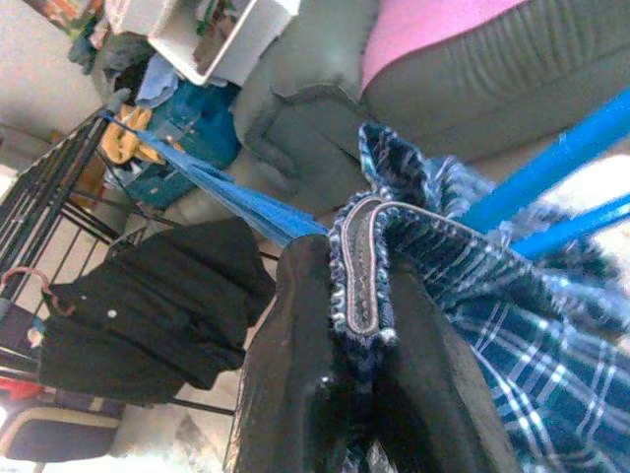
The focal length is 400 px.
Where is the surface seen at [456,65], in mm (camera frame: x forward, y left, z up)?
(736, -257, 317)

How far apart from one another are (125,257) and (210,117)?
1.773 ft

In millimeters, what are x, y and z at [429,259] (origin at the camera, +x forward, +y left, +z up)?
(94, -27, -6)

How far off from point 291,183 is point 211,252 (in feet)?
1.541

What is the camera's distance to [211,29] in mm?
1046

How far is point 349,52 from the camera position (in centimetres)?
86.4

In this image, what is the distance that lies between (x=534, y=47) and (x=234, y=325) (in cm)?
73.7

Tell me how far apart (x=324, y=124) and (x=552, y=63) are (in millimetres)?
486

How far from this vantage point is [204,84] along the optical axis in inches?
41.94

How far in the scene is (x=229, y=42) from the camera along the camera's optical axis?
0.984m

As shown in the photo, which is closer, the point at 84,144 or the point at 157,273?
the point at 157,273

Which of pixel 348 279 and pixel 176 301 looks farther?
pixel 176 301

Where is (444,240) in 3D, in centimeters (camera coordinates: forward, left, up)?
(9.1, -2.9, -0.1)

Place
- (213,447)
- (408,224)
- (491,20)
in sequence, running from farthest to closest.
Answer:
(213,447), (491,20), (408,224)

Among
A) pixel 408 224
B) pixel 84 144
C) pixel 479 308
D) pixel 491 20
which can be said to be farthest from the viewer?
pixel 84 144

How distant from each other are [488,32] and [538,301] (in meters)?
0.720

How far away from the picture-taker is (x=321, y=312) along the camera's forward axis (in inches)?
2.47

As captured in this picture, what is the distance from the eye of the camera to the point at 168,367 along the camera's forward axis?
2.427 ft

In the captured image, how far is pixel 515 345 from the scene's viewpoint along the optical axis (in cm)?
10.8

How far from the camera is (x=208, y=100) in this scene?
1.095 metres

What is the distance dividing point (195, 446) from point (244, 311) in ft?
2.554

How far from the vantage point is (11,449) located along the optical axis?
1.503m

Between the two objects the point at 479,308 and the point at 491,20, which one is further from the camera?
the point at 491,20
